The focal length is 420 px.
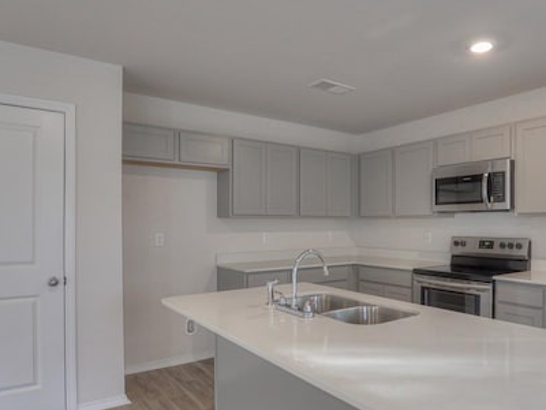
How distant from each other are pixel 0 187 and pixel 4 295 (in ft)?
2.24

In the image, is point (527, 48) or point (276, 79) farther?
point (276, 79)

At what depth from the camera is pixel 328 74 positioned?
10.6ft

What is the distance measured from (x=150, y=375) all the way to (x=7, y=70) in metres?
2.55

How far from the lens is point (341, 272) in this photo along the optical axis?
14.4 feet

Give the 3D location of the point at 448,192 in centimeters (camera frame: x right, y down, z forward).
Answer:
(165, -12, 377)

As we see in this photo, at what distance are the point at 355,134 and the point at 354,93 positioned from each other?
1741 millimetres

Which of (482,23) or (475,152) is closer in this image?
(482,23)

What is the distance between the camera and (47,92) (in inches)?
119

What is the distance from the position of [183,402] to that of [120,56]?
2.50 m

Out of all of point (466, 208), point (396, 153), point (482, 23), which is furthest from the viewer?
point (396, 153)

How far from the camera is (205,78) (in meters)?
3.44

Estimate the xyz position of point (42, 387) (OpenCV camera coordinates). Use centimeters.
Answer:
(-151, 122, 292)

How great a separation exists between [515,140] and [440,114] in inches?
41.9

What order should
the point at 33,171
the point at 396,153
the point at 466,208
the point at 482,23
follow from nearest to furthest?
the point at 482,23
the point at 33,171
the point at 466,208
the point at 396,153

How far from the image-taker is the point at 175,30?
2.64 meters

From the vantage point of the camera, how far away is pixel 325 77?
10.8 ft

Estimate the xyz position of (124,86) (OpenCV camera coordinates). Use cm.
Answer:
(-120, -97, 375)

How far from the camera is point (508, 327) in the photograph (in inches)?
65.7

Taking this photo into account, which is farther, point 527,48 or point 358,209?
point 358,209

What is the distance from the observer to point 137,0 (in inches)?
91.6

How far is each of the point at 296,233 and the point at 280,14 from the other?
2820mm

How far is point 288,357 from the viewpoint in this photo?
140cm
